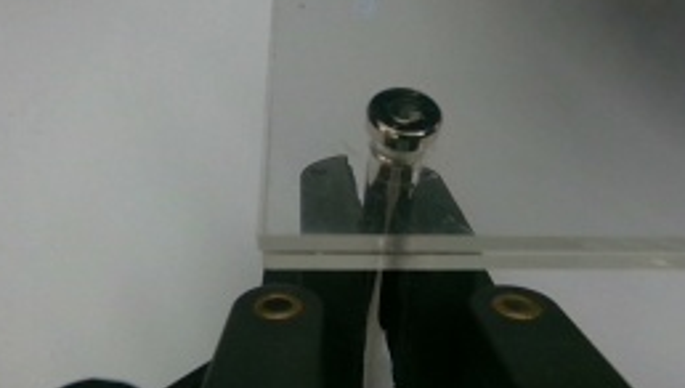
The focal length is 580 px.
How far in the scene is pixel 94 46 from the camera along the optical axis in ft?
0.508

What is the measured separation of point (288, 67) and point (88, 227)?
2.50 inches

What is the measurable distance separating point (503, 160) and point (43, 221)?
0.342 feet

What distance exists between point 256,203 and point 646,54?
0.114 meters

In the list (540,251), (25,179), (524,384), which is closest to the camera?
(524,384)

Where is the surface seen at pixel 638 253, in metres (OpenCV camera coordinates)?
(0.057, 0.012, 0.114)

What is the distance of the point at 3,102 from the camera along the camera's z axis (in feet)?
0.471

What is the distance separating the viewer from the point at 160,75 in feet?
0.495

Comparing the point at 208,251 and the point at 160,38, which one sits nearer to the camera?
the point at 208,251

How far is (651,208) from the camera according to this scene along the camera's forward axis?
4.79 inches

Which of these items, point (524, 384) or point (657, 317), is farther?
point (657, 317)

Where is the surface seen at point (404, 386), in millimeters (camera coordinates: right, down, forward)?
(8, 26, 78)

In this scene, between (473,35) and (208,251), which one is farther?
(473,35)

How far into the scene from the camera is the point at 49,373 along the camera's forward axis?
0.365 feet

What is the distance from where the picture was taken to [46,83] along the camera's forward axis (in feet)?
0.483

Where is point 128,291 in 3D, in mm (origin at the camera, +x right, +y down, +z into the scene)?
(-45, 21, 121)

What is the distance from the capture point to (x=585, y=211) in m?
0.121

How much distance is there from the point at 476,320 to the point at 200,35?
122 millimetres

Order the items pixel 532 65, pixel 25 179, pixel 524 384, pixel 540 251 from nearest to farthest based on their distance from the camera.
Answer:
pixel 524 384, pixel 540 251, pixel 25 179, pixel 532 65

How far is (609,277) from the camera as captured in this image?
0.111m

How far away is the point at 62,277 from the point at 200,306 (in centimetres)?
3.1

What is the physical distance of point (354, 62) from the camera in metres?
0.153

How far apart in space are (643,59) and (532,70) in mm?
32
